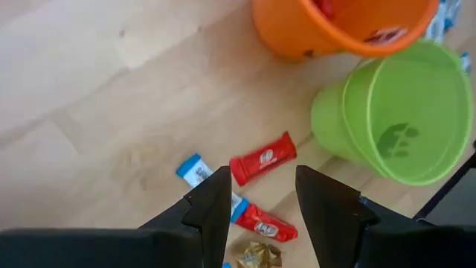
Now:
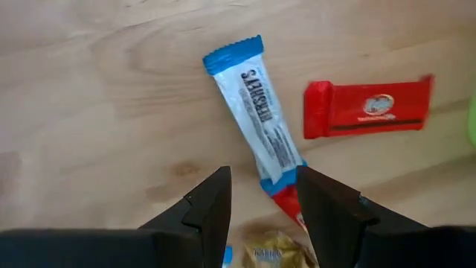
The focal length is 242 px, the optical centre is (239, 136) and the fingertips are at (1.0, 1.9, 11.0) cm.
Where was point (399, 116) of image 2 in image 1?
[279, 157]
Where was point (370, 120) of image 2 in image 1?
[266, 165]
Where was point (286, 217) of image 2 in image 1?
[251, 232]
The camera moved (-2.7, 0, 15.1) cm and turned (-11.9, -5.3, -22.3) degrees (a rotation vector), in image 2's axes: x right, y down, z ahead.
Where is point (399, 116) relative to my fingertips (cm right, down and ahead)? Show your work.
Match in image 1: (279, 157)
Lens distortion: small
With the camera's turn undone = (279, 157) rotated by (11.9, 5.3, 22.3) degrees = (300, 126)
Shift in x = 300 - 399 = -99 px
Pixels from centre = 300 - 239 = 61 px
Depth = (focal length * move right - pixels from centre * move ahead) / shift = (242 * (-2.7) - 61 * 15.1) / (-99) = (-653.4 - 921.1) / (-99) = -1574.5 / (-99) = 15.9 cm
Right of the camera = (x - centre x) * depth / focal length = (399 - 239) * 15.9 / 242 = 10.5 cm
Down from the camera = (y - centre y) * depth / focal length = (116 - 136) * 15.9 / 242 = -1.3 cm
From the fingertips = (right, down, depth) - fingertips = (10.5, -1.3, 15.9) - (1.0, 1.9, 11.0) = (9.5, -3.2, 4.9) cm
Is that point where the fingertips would close? no
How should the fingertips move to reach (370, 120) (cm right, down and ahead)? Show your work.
Match in image 1: (266, 165)
Lens distortion: small
With the camera's turn undone = (266, 165) rotated by (11.9, 5.3, 22.3) degrees = (285, 128)
Shift in x = 285 - 370 = -85 px
Pixels from centre = 285 - 239 = 46 px
Depth = (focal length * move right - pixels from centre * move ahead) / shift = (242 * (-2.7) - 46 * 15.1) / (-85) = (-653.4 - 694.6) / (-85) = -1348 / (-85) = 15.9 cm
Right of the camera = (x - centre x) * depth / focal length = (370 - 239) * 15.9 / 242 = 8.6 cm
Down from the camera = (y - centre y) * depth / focal length = (120 - 136) * 15.9 / 242 = -1.1 cm
From the fingertips = (right, down, depth) - fingertips = (8.6, -1.1, 15.9) - (1.0, 1.9, 11.0) = (7.6, -3.0, 4.9) cm
Is that point where the fingertips would close? no
